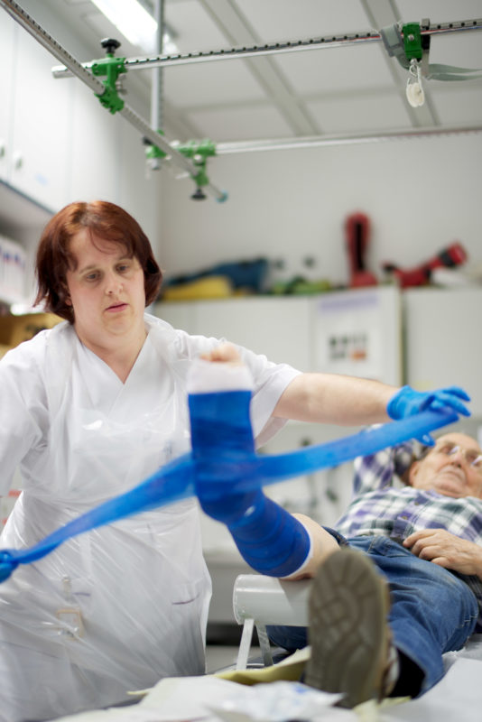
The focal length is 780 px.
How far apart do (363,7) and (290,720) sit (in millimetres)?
2630

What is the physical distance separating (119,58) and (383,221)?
2679 millimetres

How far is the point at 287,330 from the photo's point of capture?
13.1ft

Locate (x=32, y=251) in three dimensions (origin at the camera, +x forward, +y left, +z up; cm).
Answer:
(309, 83, 43)

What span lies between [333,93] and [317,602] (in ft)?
10.3

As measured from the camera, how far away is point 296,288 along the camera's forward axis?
4070 mm

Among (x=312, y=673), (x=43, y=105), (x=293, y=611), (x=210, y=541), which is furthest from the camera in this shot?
(x=210, y=541)

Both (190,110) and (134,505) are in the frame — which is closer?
(134,505)

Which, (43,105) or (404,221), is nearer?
(43,105)

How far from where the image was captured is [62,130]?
3111 millimetres

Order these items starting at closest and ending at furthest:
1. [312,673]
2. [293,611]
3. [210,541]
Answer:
[312,673]
[293,611]
[210,541]

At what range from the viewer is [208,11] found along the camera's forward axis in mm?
2955

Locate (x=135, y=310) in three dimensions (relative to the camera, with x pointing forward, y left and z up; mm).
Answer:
(1453, 196, 95)

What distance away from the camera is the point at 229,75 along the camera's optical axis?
353 cm

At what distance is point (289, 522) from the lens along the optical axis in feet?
3.94

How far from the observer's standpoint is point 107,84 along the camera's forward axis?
5.75 ft

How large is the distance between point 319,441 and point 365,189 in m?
1.41

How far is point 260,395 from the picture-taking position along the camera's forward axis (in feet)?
4.90

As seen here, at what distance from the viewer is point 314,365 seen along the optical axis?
3.94 metres

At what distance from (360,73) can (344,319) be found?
3.81ft

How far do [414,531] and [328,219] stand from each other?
267 centimetres

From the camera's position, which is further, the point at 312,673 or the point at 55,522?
the point at 55,522

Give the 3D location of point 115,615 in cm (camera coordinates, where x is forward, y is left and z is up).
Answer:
(140, 23, -46)
